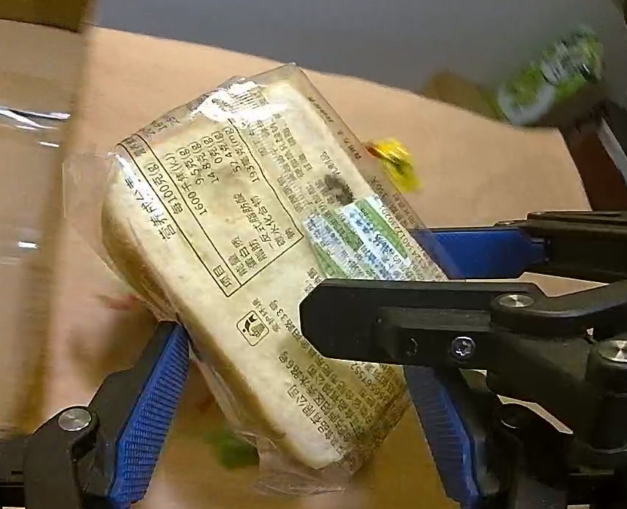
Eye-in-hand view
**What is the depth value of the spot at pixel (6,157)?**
roughly 19.7 centimeters

